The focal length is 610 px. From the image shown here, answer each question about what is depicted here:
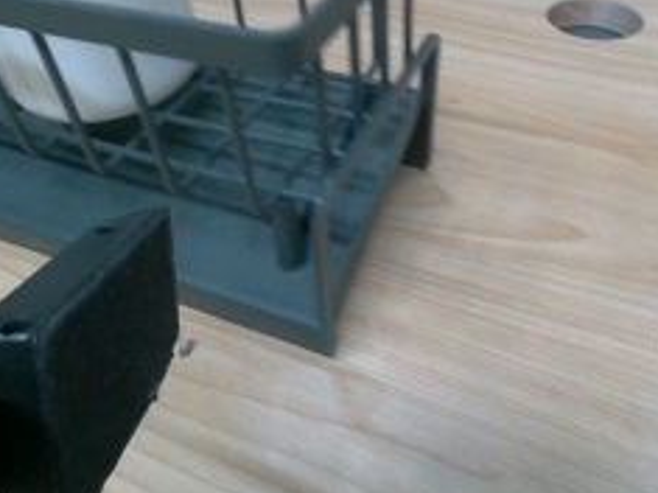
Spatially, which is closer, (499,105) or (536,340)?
(536,340)

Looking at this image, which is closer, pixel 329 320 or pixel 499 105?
pixel 329 320

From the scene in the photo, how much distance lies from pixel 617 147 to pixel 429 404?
140 mm

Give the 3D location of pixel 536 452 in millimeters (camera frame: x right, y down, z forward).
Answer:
(54, 54, 159)

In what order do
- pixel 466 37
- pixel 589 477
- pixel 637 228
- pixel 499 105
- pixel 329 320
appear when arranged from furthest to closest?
pixel 466 37 > pixel 499 105 > pixel 637 228 > pixel 329 320 > pixel 589 477

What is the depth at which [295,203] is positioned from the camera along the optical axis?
0.566 ft

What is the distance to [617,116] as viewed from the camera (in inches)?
9.98

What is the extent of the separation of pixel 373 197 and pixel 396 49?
147 millimetres

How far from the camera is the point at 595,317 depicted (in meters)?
0.185

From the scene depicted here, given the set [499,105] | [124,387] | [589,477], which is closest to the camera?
[124,387]

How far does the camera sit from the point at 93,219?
210mm

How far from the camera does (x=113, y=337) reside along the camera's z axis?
0.252 feet

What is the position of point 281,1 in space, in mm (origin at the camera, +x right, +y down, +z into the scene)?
(-28, -144, 352)

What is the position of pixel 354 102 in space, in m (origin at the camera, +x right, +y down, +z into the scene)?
(0.009, -0.049, 0.203)

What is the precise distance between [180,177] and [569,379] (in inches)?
5.46

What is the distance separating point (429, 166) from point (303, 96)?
0.192 ft

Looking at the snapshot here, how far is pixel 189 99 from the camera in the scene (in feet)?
0.741

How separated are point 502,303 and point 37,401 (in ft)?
0.503

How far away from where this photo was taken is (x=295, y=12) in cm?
33.9

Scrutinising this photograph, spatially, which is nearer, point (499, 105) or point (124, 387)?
point (124, 387)

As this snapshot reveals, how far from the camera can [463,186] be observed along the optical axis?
231mm

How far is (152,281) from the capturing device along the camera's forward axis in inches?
3.45

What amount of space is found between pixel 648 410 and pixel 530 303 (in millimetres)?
45
